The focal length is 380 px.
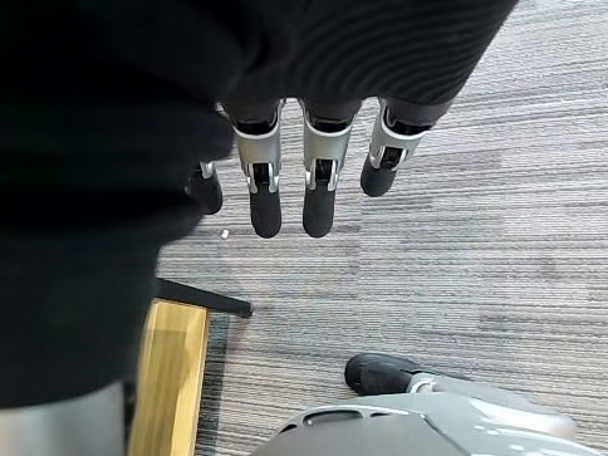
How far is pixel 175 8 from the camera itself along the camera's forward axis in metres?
0.040

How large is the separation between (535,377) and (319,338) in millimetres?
291

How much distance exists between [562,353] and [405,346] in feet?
0.634

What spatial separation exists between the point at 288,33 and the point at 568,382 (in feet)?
1.899

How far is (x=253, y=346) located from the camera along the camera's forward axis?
61.3cm

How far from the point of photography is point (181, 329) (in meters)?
0.547

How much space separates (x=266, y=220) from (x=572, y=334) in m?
0.498

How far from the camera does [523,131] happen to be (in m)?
0.571

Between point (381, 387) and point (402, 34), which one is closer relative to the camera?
point (402, 34)

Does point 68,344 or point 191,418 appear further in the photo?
point 191,418

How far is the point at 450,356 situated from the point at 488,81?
1.385 ft

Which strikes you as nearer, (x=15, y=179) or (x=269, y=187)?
(x=15, y=179)

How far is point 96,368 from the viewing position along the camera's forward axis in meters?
0.052

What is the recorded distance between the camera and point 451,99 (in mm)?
95

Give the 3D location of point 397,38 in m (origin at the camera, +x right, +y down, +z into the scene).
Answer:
(0.014, -0.028, 0.059)

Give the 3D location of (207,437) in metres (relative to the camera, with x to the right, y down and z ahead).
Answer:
(-0.156, 0.339, 0.594)

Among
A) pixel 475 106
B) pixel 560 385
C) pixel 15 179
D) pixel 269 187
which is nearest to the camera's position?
pixel 15 179

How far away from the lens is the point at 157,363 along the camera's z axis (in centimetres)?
54.2

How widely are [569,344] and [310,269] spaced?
1.190 ft

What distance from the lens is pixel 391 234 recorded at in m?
0.591

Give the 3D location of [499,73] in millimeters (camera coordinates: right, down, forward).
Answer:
(300, -237, 607)

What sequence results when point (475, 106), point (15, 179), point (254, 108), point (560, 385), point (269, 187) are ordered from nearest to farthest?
point (15, 179), point (254, 108), point (269, 187), point (560, 385), point (475, 106)

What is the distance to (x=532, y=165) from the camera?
555 millimetres
